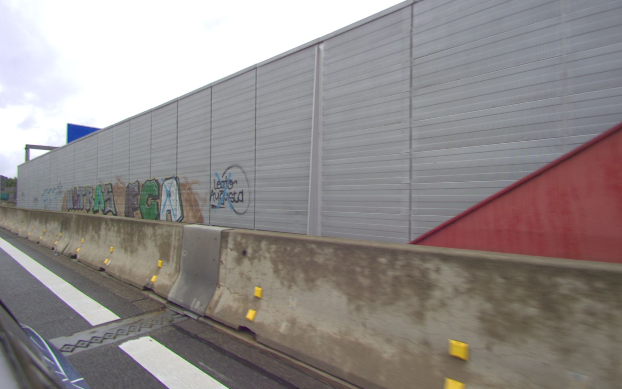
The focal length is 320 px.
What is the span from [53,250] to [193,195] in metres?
3.84

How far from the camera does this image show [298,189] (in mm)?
6979

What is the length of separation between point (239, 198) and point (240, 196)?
0.09m

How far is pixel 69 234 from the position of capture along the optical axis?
8.15 metres

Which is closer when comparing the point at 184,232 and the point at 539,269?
the point at 539,269

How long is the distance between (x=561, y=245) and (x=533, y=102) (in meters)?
2.45

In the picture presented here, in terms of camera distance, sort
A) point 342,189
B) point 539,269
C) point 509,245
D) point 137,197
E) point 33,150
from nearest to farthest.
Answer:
point 539,269, point 509,245, point 342,189, point 137,197, point 33,150

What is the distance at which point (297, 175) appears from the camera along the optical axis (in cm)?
698

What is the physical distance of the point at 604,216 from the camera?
2.38 metres

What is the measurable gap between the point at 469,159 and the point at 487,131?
1.46 feet

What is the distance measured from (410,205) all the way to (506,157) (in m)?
1.52

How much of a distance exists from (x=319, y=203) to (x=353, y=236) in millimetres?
1053

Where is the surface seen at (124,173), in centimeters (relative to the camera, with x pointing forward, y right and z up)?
(1349, -757, 80)

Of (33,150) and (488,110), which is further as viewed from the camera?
(33,150)

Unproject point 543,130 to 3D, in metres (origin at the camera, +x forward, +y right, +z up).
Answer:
(4.12, 3.03, 0.78)

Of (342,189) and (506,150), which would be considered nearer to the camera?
(506,150)

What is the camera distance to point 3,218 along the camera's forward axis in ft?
53.8

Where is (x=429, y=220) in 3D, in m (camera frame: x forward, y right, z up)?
(5.05, 1.93, -0.42)

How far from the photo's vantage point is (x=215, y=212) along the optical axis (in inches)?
352

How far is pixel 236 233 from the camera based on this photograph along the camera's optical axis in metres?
8.43

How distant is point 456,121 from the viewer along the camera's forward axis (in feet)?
15.9

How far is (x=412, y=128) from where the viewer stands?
533 centimetres

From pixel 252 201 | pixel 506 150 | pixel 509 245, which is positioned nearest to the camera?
pixel 509 245
